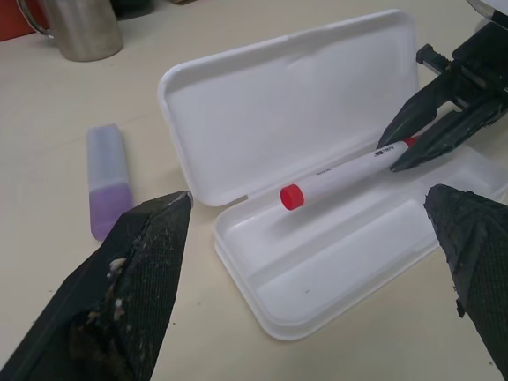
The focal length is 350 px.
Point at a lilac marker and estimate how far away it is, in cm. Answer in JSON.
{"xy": [108, 182], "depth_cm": 24.2}
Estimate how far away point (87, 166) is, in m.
0.276
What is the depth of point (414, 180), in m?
0.255
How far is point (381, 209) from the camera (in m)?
0.237
